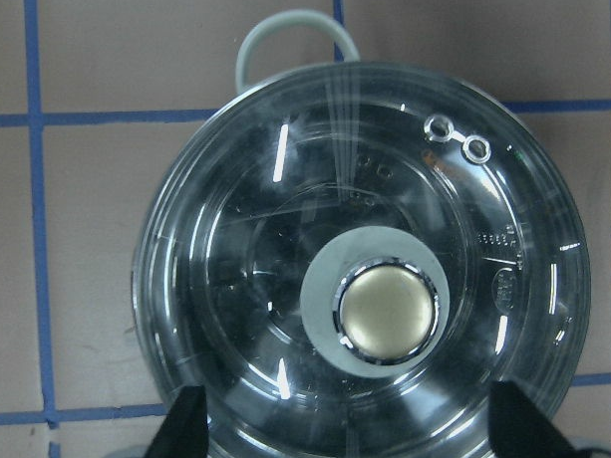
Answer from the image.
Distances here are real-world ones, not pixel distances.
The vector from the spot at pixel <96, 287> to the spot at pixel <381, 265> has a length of 0.276 m.
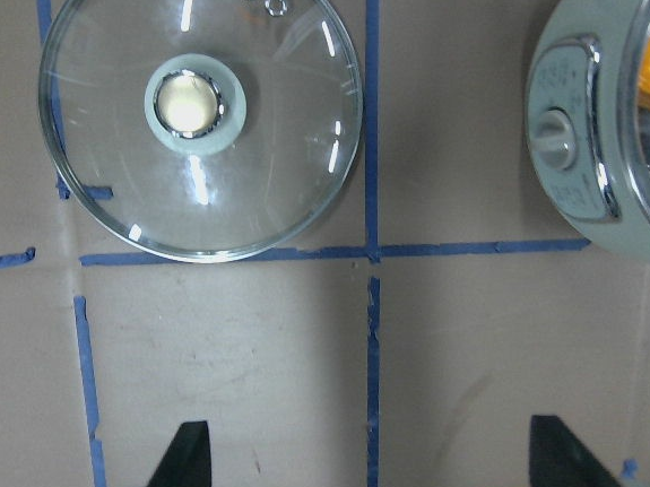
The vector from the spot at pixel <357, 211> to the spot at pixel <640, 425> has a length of 0.327 m.
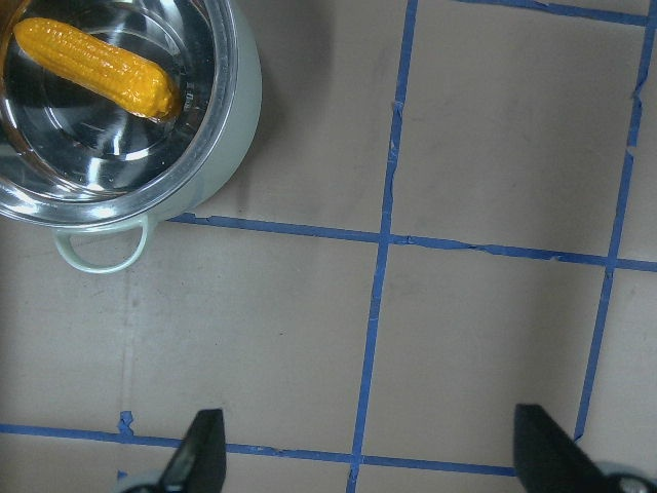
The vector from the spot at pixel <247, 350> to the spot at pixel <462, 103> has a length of 0.327 m.
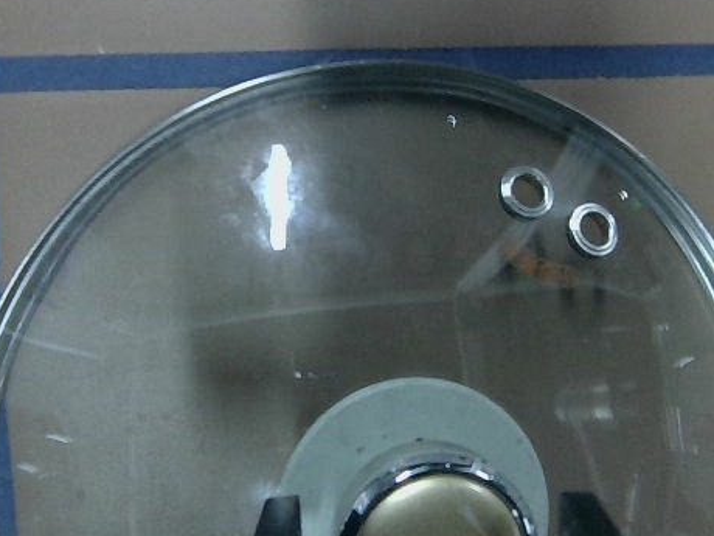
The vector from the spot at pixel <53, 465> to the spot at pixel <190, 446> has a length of 0.038 m.
